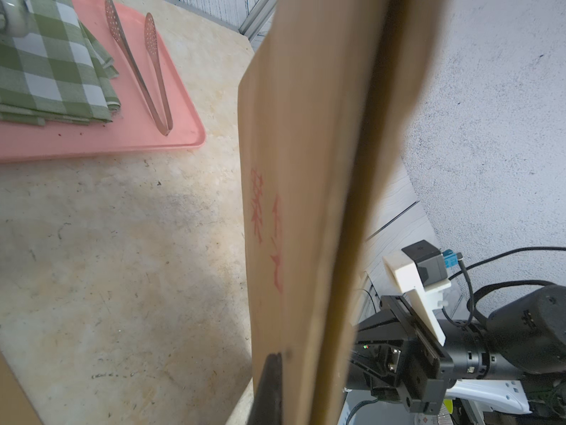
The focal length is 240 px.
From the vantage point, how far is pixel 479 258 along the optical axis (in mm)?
572

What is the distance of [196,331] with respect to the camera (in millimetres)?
284

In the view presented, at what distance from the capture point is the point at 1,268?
185mm

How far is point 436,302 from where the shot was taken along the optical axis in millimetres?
232

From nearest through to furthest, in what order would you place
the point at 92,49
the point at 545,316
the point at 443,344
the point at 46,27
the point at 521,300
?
the point at 545,316 → the point at 521,300 → the point at 443,344 → the point at 46,27 → the point at 92,49

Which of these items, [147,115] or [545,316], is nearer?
[545,316]

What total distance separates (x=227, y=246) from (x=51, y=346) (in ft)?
0.704

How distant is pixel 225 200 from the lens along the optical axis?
0.397m

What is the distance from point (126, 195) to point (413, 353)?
0.353 meters

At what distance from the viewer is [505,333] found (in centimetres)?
21.4

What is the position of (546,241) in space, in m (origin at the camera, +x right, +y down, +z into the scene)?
(0.536, 0.055, 0.499)

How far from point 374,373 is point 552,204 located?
20.30 inches

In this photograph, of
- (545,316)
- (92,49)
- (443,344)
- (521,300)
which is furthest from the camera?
(92,49)

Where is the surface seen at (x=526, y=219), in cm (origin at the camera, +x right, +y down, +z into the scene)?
(50.3, 1.4, 50.8)

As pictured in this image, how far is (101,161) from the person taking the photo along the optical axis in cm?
27.2

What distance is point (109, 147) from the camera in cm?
28.3

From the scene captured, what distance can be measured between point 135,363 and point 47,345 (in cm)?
7.3

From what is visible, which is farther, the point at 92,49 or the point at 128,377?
the point at 92,49

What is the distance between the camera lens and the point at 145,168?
310 mm

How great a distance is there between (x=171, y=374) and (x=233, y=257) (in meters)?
0.162

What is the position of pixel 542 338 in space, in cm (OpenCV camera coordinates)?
(20.2, 9.2, 18.7)

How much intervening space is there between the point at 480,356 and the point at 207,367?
0.293m

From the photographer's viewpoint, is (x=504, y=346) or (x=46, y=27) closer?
(x=504, y=346)
